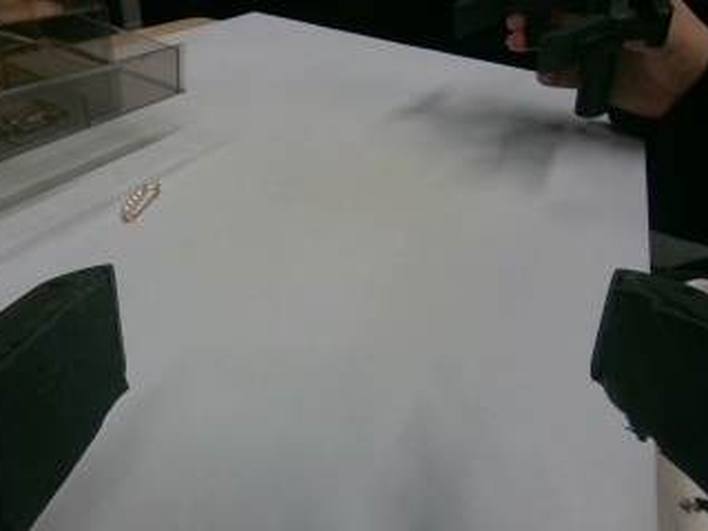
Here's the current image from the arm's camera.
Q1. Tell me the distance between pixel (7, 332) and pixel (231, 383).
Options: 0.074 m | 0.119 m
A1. 0.119 m

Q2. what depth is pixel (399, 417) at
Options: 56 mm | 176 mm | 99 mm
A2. 176 mm

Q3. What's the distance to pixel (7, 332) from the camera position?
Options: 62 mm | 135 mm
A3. 62 mm

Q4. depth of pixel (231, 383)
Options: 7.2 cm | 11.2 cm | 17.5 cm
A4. 17.5 cm

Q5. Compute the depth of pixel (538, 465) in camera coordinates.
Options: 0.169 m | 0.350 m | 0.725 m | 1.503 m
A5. 0.169 m

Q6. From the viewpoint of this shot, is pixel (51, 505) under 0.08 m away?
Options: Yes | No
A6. No

